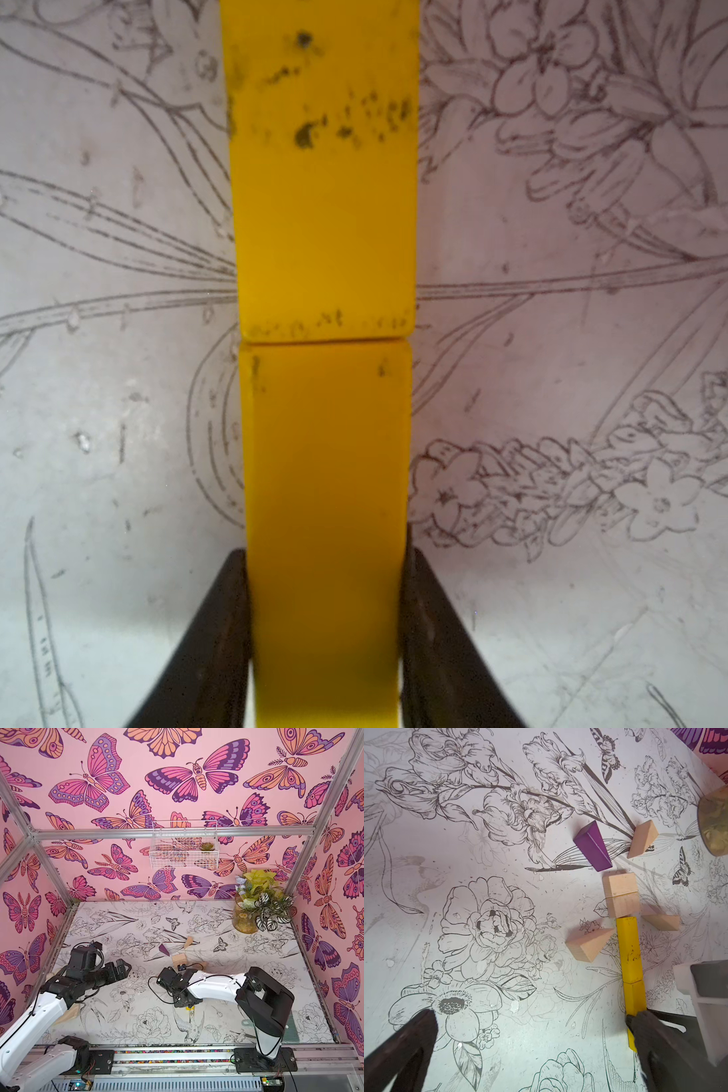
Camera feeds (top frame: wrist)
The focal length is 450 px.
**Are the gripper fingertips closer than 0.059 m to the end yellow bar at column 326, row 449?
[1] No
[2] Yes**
2

